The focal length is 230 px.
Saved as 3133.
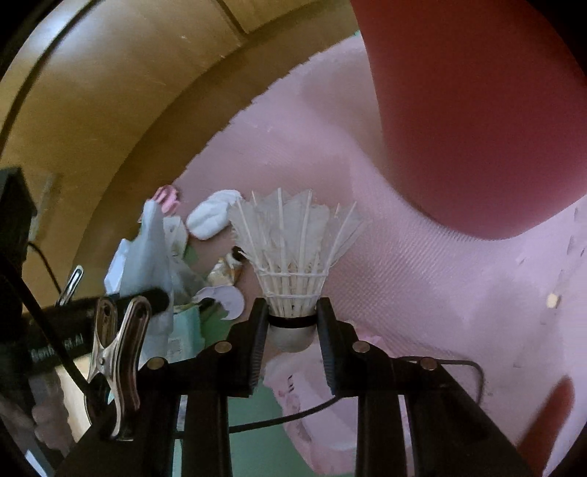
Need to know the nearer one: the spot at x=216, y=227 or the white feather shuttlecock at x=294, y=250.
That's the white feather shuttlecock at x=294, y=250.
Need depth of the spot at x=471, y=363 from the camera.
It's roughly 148 mm from the lens.
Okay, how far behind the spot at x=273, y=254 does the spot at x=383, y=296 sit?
It's 95 mm farther away.
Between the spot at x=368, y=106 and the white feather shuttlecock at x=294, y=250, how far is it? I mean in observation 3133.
275 mm or so.
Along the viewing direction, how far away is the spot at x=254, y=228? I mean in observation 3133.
The camera is 108 mm from the spot at x=254, y=228.
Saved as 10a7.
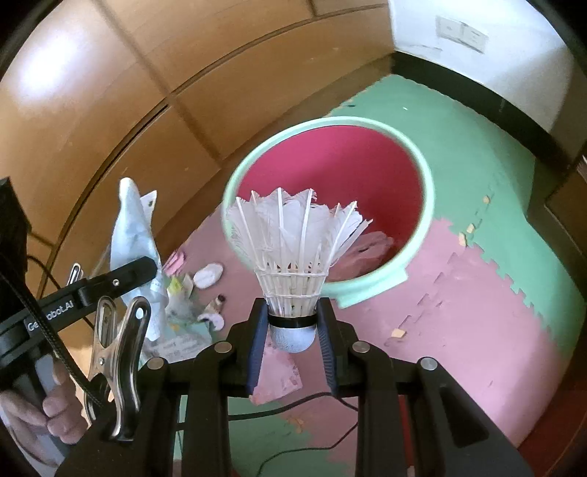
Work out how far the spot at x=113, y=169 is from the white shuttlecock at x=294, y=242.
It comes to 426 mm.
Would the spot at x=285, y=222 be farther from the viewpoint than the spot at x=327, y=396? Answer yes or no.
No
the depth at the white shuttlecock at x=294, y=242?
It's 107 mm away.
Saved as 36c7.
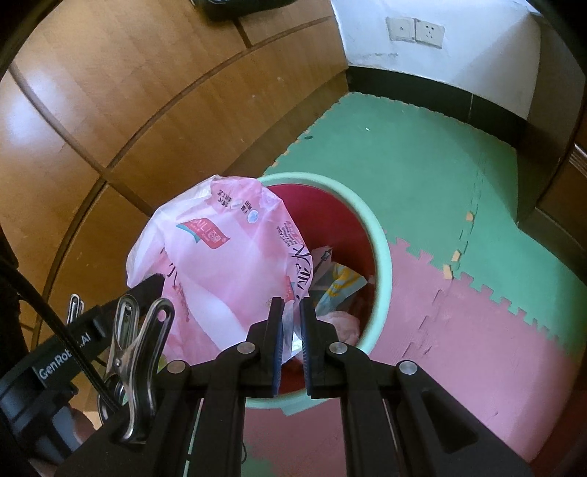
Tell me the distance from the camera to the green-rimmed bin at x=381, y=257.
The camera is 171 mm from the green-rimmed bin at x=381, y=257.
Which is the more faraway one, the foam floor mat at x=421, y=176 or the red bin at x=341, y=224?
The more distant is the foam floor mat.
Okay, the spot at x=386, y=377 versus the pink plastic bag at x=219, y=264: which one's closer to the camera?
The spot at x=386, y=377.
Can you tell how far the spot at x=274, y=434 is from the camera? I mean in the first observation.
It's about 193 mm away.
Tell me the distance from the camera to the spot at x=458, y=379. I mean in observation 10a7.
307 mm or so.
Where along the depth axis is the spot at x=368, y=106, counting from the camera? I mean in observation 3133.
Somewhere near 263 mm.
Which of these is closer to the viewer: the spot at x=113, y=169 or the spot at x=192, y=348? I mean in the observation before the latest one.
Looks like the spot at x=113, y=169.
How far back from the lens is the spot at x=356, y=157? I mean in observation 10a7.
Estimated at 325 mm.
